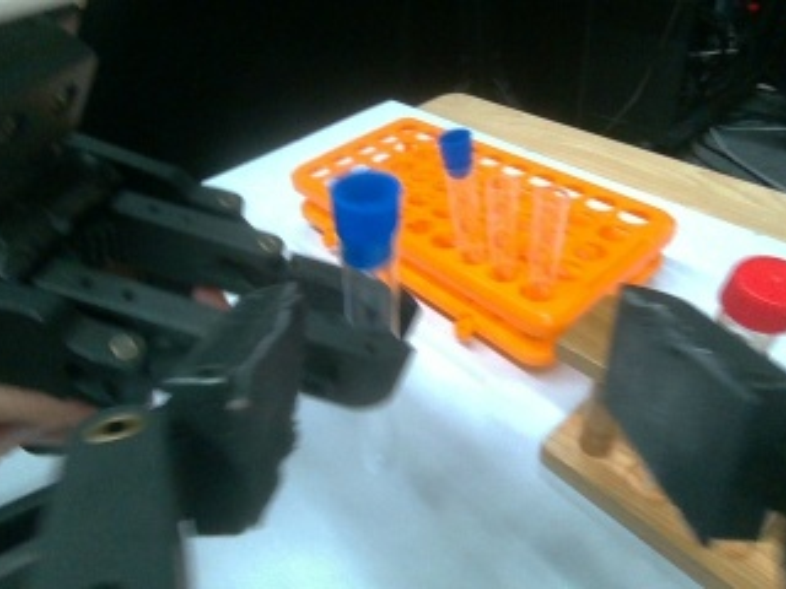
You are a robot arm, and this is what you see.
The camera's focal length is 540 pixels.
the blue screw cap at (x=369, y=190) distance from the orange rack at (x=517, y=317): 16.7 cm
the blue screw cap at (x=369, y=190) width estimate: 1.3 cm
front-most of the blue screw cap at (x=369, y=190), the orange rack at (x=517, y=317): the blue screw cap
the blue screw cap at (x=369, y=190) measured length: 2.2 cm
